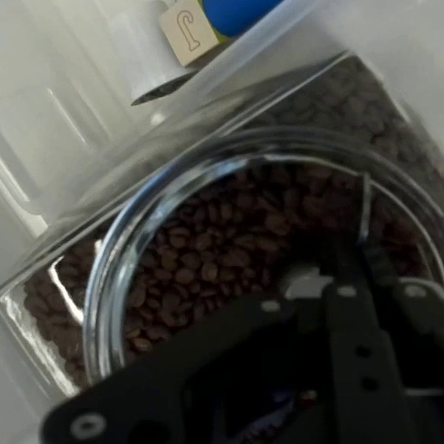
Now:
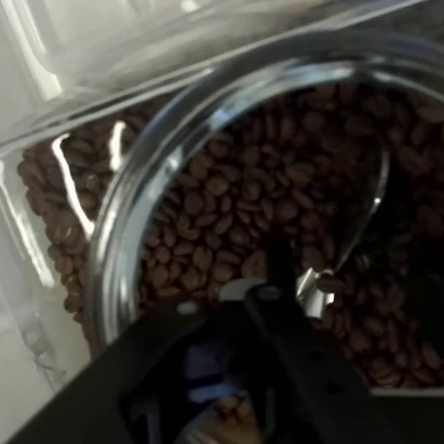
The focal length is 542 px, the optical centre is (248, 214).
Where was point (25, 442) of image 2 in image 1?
on the gripper
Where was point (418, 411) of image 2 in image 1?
on the gripper
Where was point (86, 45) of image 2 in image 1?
[60, 183]
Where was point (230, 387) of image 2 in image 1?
on the gripper
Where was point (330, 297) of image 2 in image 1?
hidden
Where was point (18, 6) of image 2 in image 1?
out of view
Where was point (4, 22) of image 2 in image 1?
out of view
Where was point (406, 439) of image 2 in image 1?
on the gripper
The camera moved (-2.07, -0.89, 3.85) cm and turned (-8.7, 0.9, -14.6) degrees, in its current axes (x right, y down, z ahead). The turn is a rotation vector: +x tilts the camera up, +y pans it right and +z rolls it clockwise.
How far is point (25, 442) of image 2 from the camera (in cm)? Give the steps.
Same point in image 1: it moves with the camera, so can't triangulate
Depth by eye ≈ 8.2 cm
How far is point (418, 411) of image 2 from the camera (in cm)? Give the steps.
Same point in image 1: it moves with the camera, so can't triangulate
Depth by eye ≈ 9.2 cm
